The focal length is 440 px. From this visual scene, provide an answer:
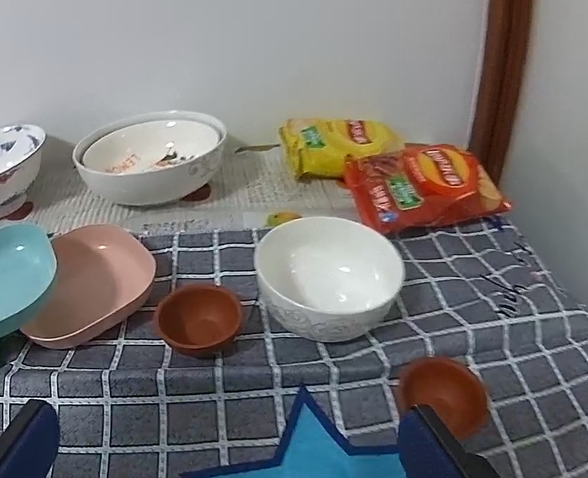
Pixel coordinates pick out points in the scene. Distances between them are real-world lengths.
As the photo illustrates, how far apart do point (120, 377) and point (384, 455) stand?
7.89 inches

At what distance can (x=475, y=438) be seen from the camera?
0.283 meters

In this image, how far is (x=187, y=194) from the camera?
50.1cm

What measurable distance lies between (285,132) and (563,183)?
1.365ft

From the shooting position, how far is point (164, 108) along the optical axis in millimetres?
600

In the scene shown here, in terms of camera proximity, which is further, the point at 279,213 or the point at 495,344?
the point at 279,213

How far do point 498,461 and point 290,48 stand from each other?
0.561 metres

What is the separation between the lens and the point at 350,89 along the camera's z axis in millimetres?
641

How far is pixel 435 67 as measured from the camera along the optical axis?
2.105 ft

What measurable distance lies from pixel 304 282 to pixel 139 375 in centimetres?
16.3

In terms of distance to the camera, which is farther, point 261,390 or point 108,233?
point 108,233

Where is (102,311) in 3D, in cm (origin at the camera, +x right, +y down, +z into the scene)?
(-17.1, 6.4, 36.0)

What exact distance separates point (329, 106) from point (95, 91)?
35.0cm

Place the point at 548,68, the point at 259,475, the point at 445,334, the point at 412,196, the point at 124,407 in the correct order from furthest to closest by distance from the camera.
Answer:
the point at 548,68
the point at 412,196
the point at 445,334
the point at 124,407
the point at 259,475

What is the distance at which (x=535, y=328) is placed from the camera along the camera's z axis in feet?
1.192

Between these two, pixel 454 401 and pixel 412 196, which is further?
pixel 412 196

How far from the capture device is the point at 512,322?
35.9 cm

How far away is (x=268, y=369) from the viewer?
0.309 m

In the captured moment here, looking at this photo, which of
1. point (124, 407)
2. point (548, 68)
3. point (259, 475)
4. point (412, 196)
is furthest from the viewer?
point (548, 68)

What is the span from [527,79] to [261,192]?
46.5 centimetres

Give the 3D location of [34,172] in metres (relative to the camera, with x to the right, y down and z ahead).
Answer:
(-0.332, -0.096, 0.490)

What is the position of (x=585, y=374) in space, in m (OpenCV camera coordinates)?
(0.277, 0.113, 0.324)

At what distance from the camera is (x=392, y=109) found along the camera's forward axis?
67.2cm
